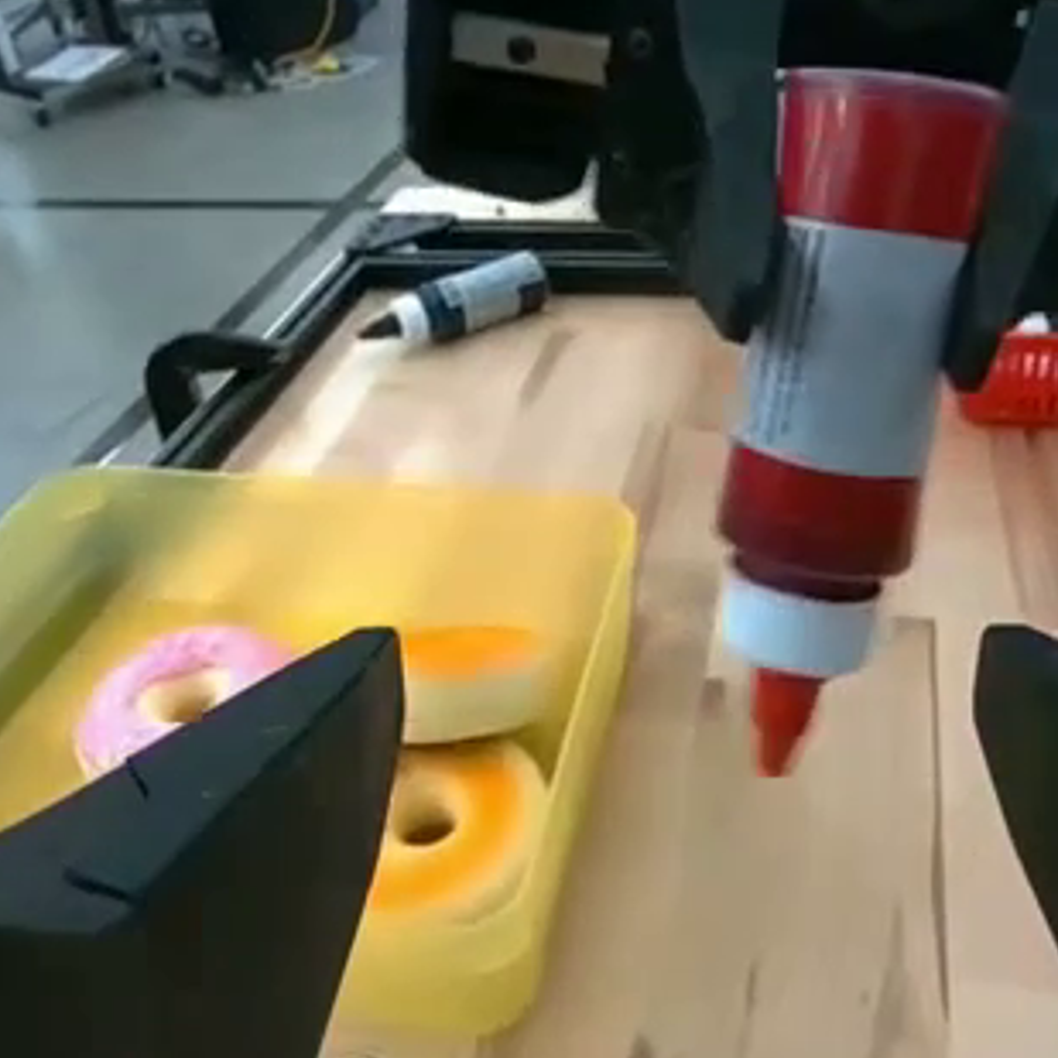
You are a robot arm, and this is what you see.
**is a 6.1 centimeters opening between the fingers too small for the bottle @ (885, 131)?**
nope

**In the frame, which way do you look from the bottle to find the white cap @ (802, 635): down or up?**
down

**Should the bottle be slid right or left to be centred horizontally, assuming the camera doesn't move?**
left

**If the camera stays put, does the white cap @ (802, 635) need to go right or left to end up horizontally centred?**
left

